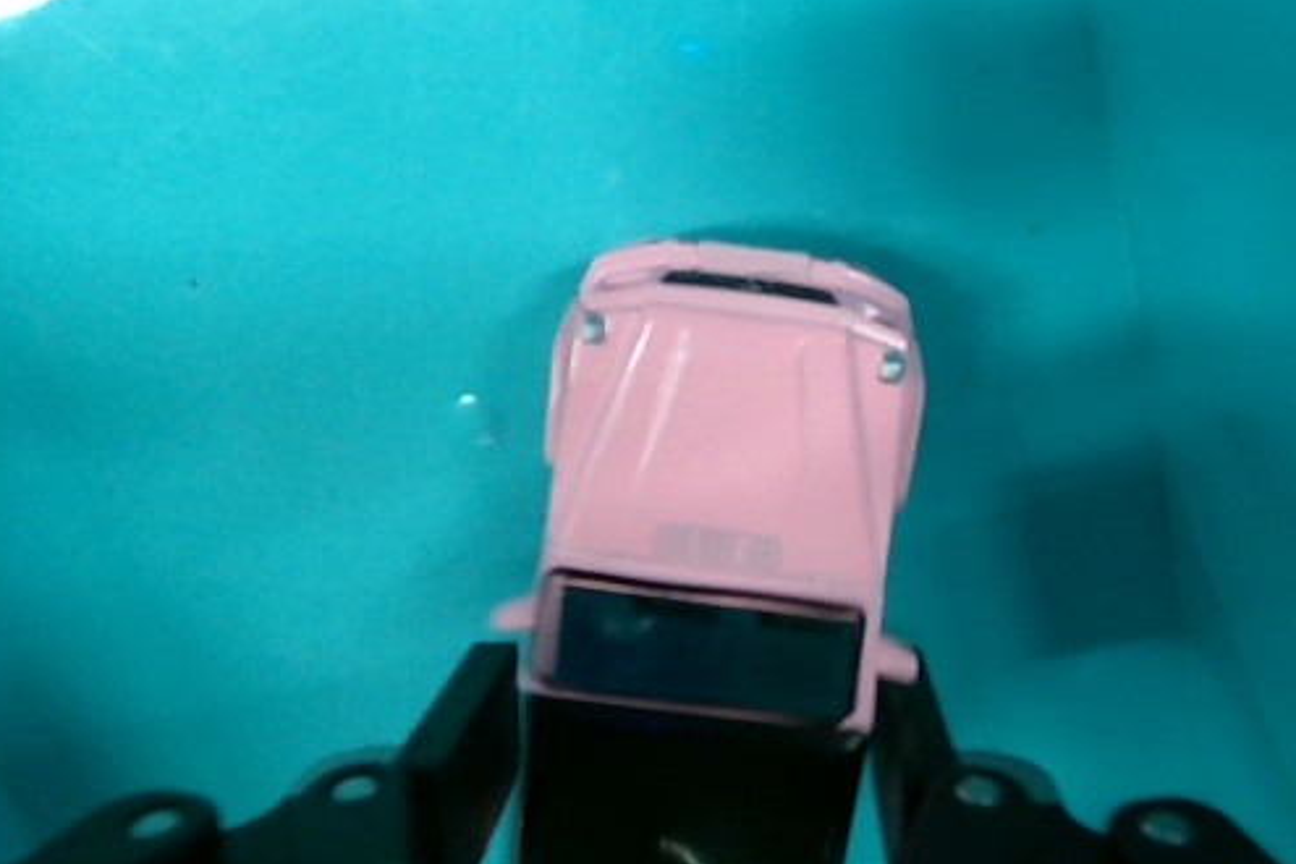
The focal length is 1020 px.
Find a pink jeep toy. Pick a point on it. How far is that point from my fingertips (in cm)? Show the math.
Where the fingertips would meet: pixel (701, 697), depth: about 16.4 cm
Pink jeep toy: pixel (737, 409), depth: about 13.8 cm
Ahead = object depth - fingertip depth = 13.8 - 16.4 = -2.6 cm
Right of the fingertips: about 0.7 cm
Down from the fingertips: about -4.9 cm
Straight-line distance = sqrt(ahead^2 + right^2 + down^2) = sqrt((-2.6)^2 + 0.7^2 + (-4.9)^2) = 5.6 cm
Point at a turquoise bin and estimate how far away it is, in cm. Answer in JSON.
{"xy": [1148, 24], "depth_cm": 13.5}
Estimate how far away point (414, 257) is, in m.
0.157
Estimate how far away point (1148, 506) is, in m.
0.176
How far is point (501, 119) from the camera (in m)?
0.151
